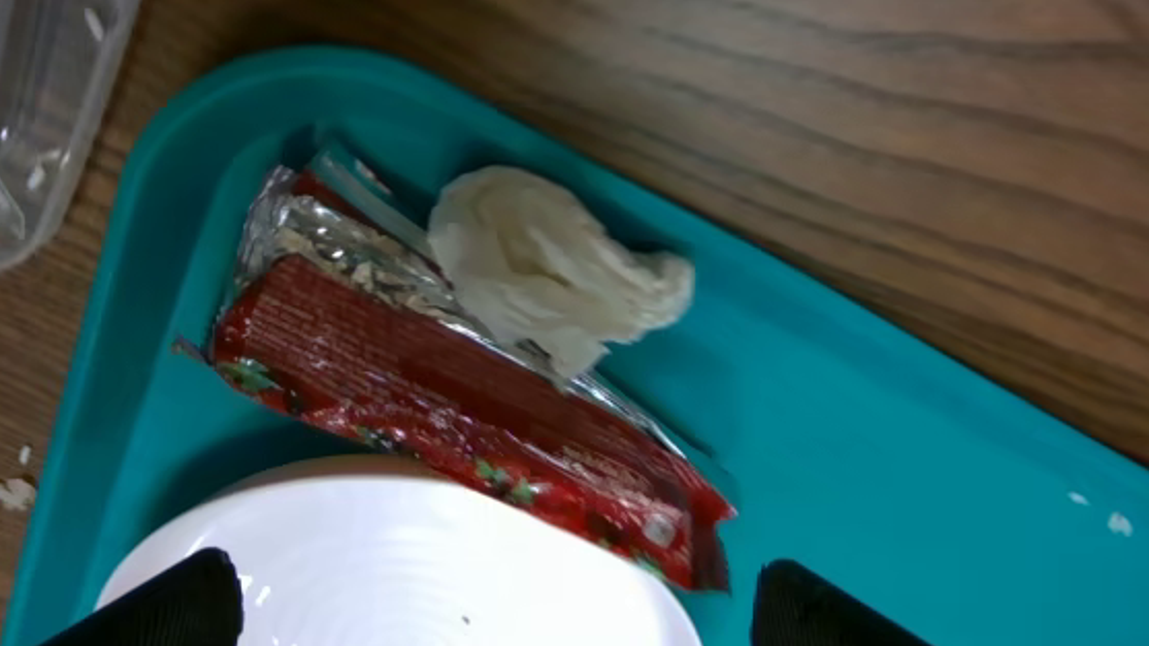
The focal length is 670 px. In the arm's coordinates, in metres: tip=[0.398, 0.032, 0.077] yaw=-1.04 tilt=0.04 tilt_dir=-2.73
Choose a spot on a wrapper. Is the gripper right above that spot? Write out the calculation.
Wrapper: at (347, 343)
Where the gripper would land: (497, 393)
Error right in the image ≈ -0.031 m
Error up in the image ≈ 0.010 m
Image right, in the arm's axes = (cos(yaw), sin(yaw)) = (cos(-1.04), sin(-1.04)) = (0.506, -0.862)
Image up, in the arm's axes = (-sin(yaw), cos(yaw)) = (0.862, 0.506)
Move = error right × image right + error up × image up = -0.031 × (0.506, -0.862) + 0.010 × (0.862, 0.506) = (-0.007, 0.032) m
New position = tip + move = (0.398, 0.032) + (-0.007, 0.032) = (0.391, 0.064) m
Length of the move = √((-0.007)² + 0.032²) = 0.033 m
Lined up (within 0.02 m)? 0.033 ≥ 0.02, so no
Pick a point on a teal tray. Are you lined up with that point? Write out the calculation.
Teal tray: at (925, 490)
Where the gripper would land: (497, 393)
Error right in the image ≈ 0.122 m
Error up in the image ≈ -0.049 m
Image right, in the arm's axes = (cos(yaw), sin(yaw)) = (cos(-1.04), sin(-1.04)) = (0.506, -0.862)
Image up, in the arm's axes = (-sin(yaw), cos(yaw)) = (0.862, 0.506)
Move = error right × image right + error up × image up = 0.122 × (0.506, -0.862) + (-0.049) × (0.862, 0.506) = (0.019, -0.130) m
New position = tip + move = (0.398, 0.032) + (0.019, -0.130) = (0.417, -0.098) m
Length of the move = √(0.019² + (-0.130)²) = 0.131 m
Lined up (within 0.02 m)? 0.131 ≥ 0.02, so no
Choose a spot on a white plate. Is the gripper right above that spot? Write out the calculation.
White plate: at (436, 607)
Where the gripper would land: (497, 393)
Error right in the image ≈ -0.018 m
Error up in the image ≈ -0.094 m
Image right, in the arm's axes = (cos(yaw), sin(yaw)) = (cos(-1.04), sin(-1.04)) = (0.506, -0.862)
Image up, in the arm's axes = (-sin(yaw), cos(yaw)) = (0.862, 0.506)
Move = error right × image right + error up × image up = -0.018 × (0.506, -0.862) + (-0.094) × (0.862, 0.506) = (-0.090, -0.032) m
New position = tip + move = (0.398, 0.032) + (-0.090, -0.032) = (0.308, 0.000) m
Length of the move = √((-0.090)² + (-0.032)²) = 0.096 m
Lined up (within 0.02 m)? 0.096 ≥ 0.02, so no
